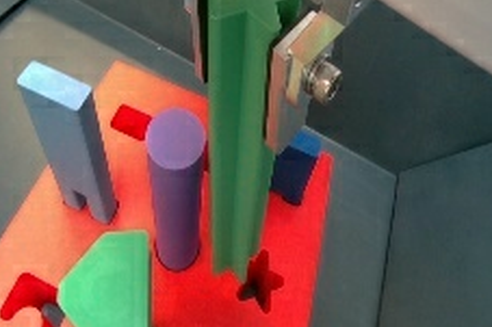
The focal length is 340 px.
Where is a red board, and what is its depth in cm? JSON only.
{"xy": [200, 323], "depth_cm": 24.0}
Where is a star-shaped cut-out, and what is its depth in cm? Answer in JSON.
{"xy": [261, 282], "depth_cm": 26.8}
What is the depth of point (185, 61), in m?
0.425
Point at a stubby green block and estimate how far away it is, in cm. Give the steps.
Position in the image: (107, 295)
Edges: (66, 313), (150, 311)
Span in pixels = sqrt((150 - 66)^2 + (313 - 311)^2) = 84 px
Real span: about 3.4 cm
Depth = focal length * real span / span in pixels = 340 * 3.4 / 84 = 13.8 cm
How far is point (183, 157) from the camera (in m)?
0.179
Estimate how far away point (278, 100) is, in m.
0.123
